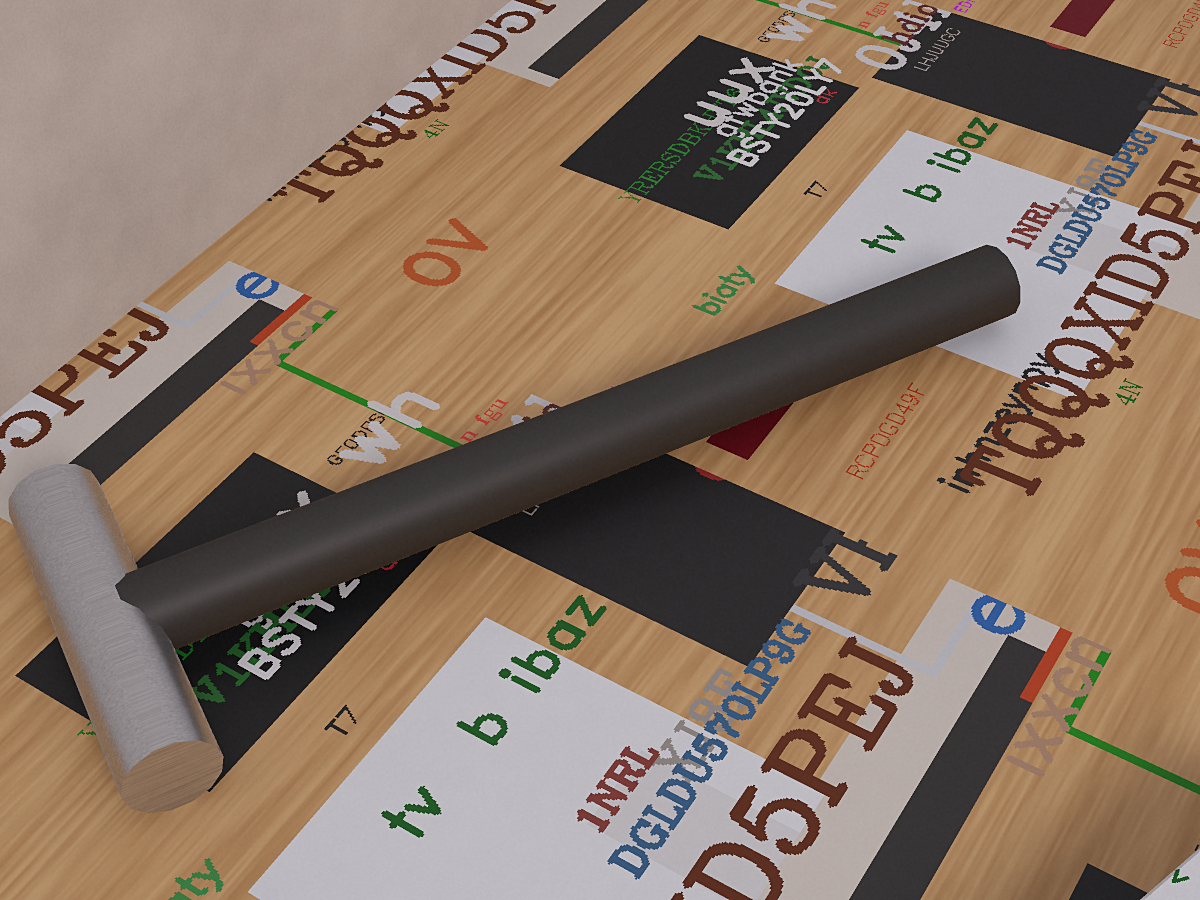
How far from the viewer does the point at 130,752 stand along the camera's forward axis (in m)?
0.439

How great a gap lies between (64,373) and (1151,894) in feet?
1.213

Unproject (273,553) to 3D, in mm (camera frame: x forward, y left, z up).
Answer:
(484, 90, -29)

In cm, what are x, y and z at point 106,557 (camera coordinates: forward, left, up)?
(48.3, 13.6, -3.0)

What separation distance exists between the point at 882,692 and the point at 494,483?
0.124 m

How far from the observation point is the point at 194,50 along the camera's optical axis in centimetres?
57.0

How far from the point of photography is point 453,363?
572 mm

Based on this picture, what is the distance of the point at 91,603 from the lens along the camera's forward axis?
0.470 meters

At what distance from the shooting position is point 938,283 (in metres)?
0.556

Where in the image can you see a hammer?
[423,509]

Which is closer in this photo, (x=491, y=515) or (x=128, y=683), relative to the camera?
(x=128, y=683)

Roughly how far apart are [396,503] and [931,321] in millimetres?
181

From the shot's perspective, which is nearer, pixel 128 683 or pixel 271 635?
pixel 128 683

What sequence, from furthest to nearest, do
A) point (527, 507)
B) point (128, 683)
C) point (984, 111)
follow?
point (984, 111) > point (527, 507) > point (128, 683)

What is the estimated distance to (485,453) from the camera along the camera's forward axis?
0.507 metres

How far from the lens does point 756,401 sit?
1.754 ft

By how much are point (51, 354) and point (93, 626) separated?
5.34 inches

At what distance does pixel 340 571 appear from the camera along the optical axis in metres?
0.492
